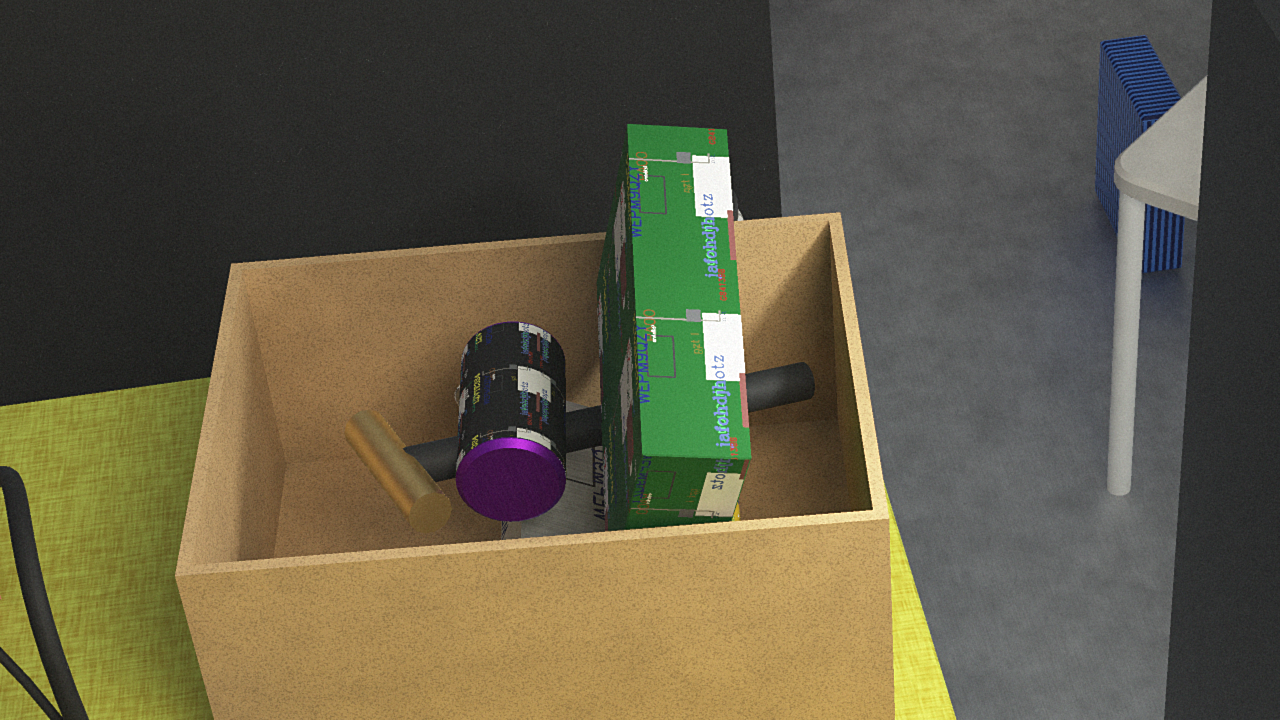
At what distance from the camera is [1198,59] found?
12.067ft

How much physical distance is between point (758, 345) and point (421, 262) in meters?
0.23

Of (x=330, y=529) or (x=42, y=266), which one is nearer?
(x=330, y=529)

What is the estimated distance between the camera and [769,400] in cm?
156.2

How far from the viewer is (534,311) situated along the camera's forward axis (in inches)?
64.25

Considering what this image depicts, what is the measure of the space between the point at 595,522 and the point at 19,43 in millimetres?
709

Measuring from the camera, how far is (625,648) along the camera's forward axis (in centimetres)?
141.9

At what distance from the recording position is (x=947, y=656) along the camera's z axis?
108.08 inches

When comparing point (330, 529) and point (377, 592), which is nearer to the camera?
point (377, 592)

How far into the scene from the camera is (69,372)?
215.5cm

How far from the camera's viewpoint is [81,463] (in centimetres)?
173.2

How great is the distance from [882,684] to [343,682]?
31.5 centimetres

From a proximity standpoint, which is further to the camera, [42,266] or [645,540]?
[42,266]

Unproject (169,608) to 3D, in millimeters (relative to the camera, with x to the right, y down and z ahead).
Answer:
(-307, 162, 1605)

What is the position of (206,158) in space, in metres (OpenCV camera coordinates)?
(-0.360, -0.167, 2.039)

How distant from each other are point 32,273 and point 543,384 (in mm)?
751

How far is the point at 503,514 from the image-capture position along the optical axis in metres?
1.48
